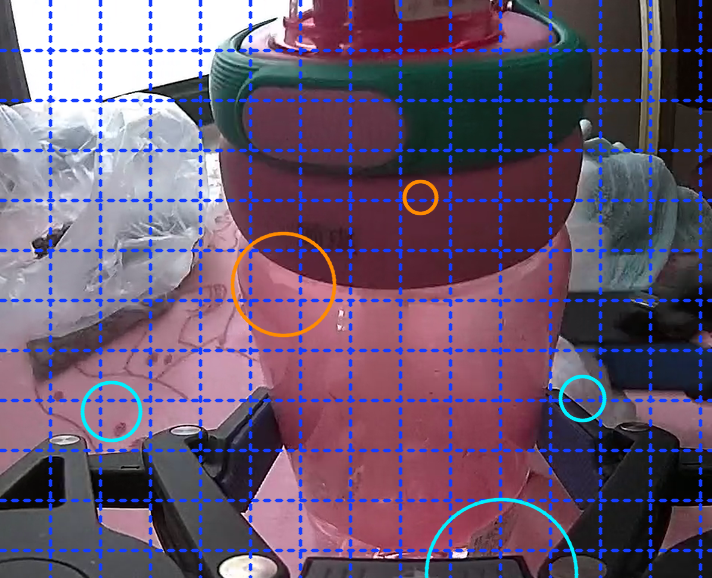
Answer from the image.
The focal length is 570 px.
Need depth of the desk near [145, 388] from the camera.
Approximately 27.1 cm
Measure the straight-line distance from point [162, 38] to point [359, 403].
Approximately 52.9 cm
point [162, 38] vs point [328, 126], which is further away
Point [162, 38]
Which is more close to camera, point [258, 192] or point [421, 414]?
Point [258, 192]
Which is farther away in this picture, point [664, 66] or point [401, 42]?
Point [664, 66]
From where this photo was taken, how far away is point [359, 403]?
Approximately 10.1 cm
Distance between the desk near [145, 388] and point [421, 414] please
Approximately 21.0 cm
